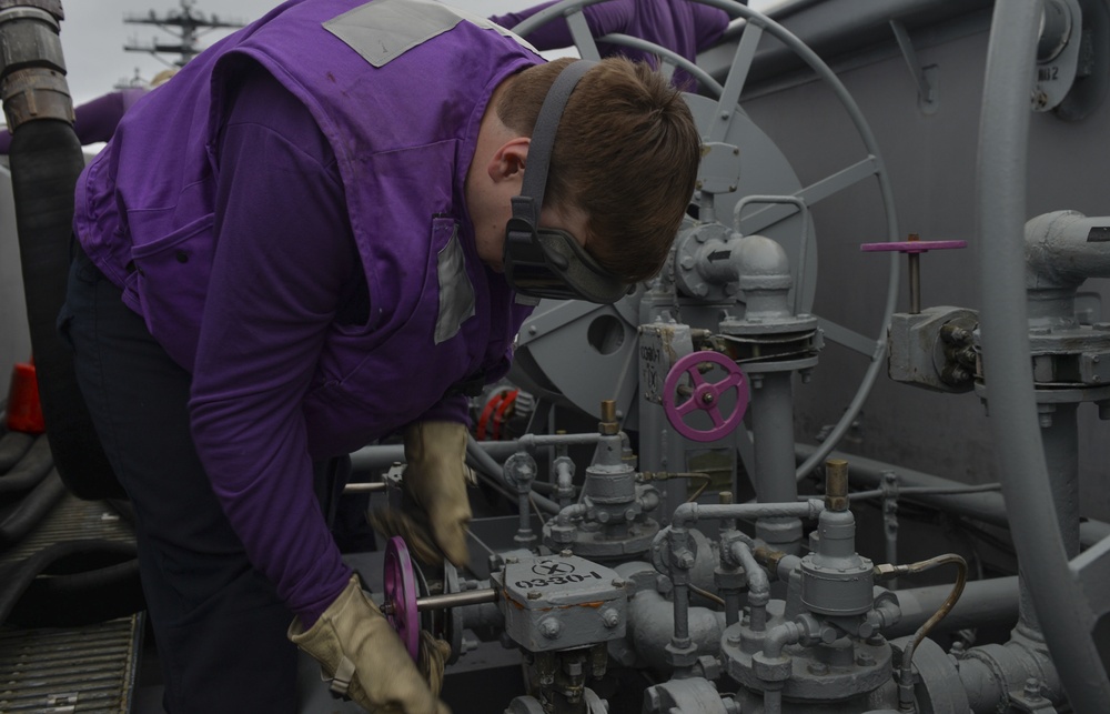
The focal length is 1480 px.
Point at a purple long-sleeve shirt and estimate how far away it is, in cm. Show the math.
Pixel: (275, 322)
Edges: (266, 73), (306, 620)
Span in pixels = sqrt((306 - 266)^2 + (620 - 73)^2) = 548 px
Physical span: about 65.8 cm
Depth = focal length * physical span / span in pixels = 1480 * 65.8 / 548 = 177.7 cm
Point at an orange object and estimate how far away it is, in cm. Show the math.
Pixel: (24, 401)
Edges: (21, 362), (29, 433)
Span in pixels = sqrt((29 - 21)^2 + (433 - 362)^2) = 71 px
Physical span: about 17.7 cm
Depth = focal length * physical span / span in pixels = 1480 * 17.7 / 71 = 369.0 cm
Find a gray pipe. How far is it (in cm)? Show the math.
Pixel: (965, 611)
Edges: (883, 629), (1017, 599)
Span in pixels = sqrt((1017 - 883)^2 + (629 - 599)^2) = 137 px
Physical span: about 24.6 cm
Depth = focal length * physical span / span in pixels = 1480 * 24.6 / 137 = 265.8 cm
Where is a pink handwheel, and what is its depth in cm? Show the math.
Pixel: (401, 594)
Edges: (393, 536), (413, 659)
Span in pixels = sqrt((413 - 393)^2 + (659 - 536)^2) = 125 px
Physical span: about 16.6 cm
Depth = focal length * physical span / span in pixels = 1480 * 16.6 / 125 = 196.5 cm
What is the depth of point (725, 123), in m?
3.52
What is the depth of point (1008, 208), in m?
1.50
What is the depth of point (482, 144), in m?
1.84
